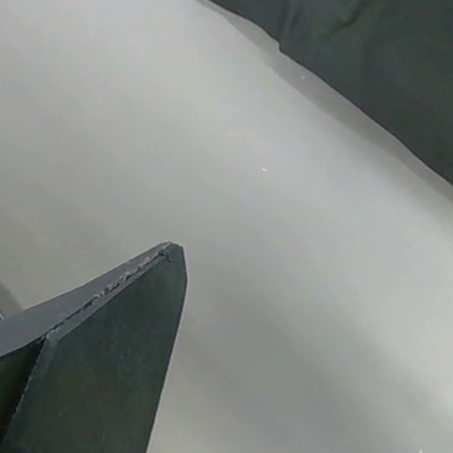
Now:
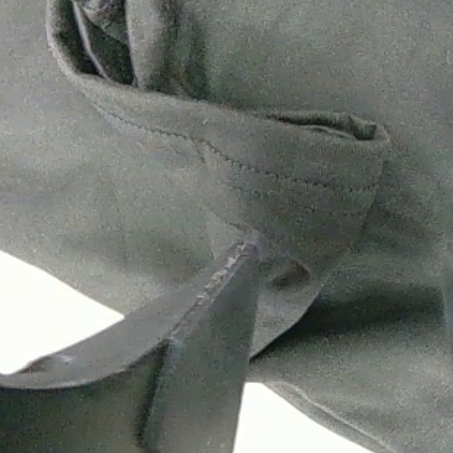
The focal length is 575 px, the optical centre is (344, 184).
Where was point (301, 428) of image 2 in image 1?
out of view
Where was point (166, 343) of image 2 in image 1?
on the gripper
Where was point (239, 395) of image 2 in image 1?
on the gripper
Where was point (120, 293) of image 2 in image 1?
out of view
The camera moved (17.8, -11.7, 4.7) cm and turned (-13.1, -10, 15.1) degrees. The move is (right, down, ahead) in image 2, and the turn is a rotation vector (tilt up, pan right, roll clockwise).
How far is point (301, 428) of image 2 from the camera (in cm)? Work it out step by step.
Same point in image 1: out of view, so can't triangulate
Estimated depth ≈ 20.3 cm
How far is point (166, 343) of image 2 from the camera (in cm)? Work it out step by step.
Same point in image 1: it moves with the camera, so can't triangulate
Estimated depth ≈ 8.3 cm
